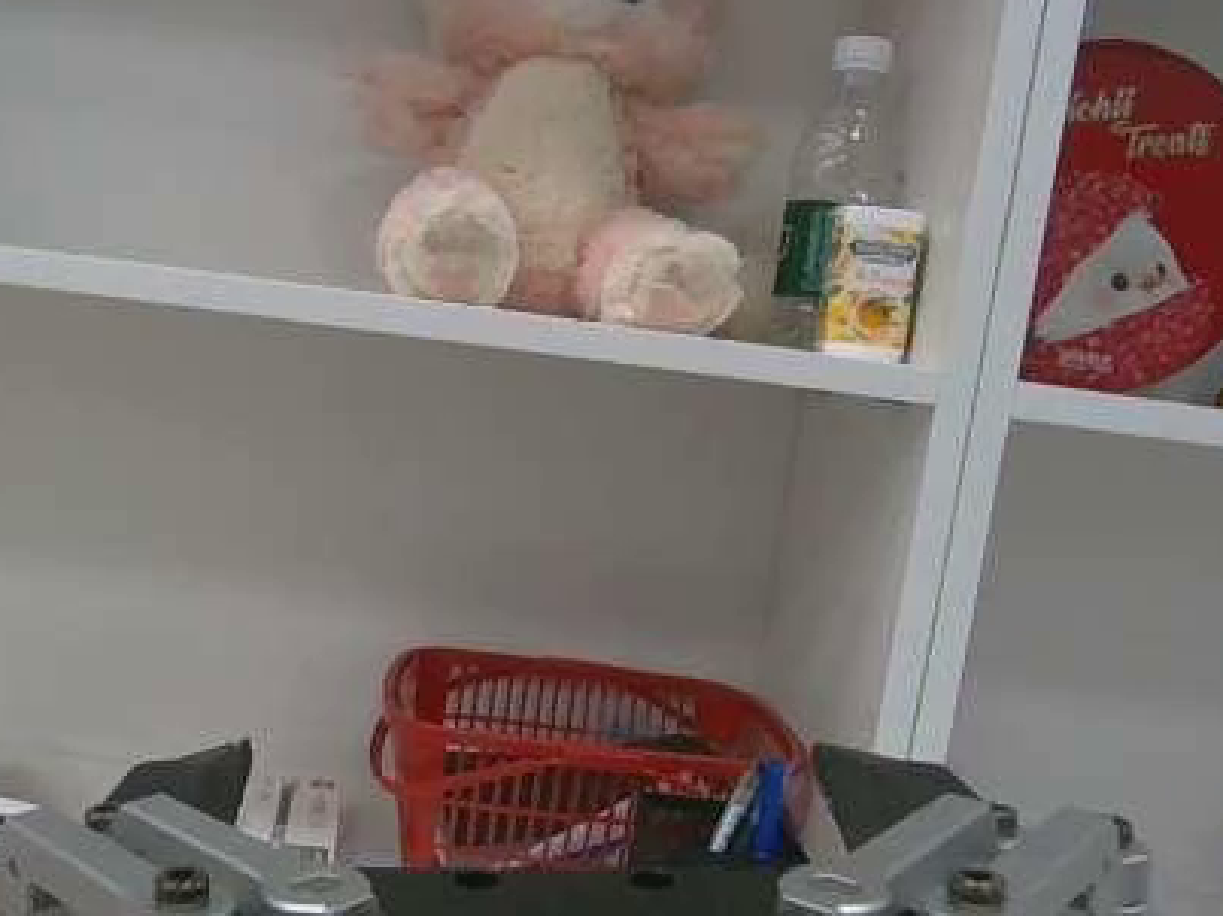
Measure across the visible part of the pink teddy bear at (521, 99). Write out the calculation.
Actual size ≈ 21.8 cm
Opposite edges: (364, 87), (739, 117)
Apparent size = sqrt((739 - 364)^2 + (117 - 87)^2) = 376 px
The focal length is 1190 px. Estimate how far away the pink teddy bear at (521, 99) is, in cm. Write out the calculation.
Distance from the camera = focal length * actual size / apparent size = 1190 * 21.8 / 376 = 69.0 cm
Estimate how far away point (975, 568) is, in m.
0.589
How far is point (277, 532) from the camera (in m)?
0.826
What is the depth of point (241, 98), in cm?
79.0
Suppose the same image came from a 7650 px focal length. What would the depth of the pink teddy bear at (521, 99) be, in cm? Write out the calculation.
Distance from the camera = focal length * actual size / apparent size = 7650 * 21.8 / 376 = 443.5 cm
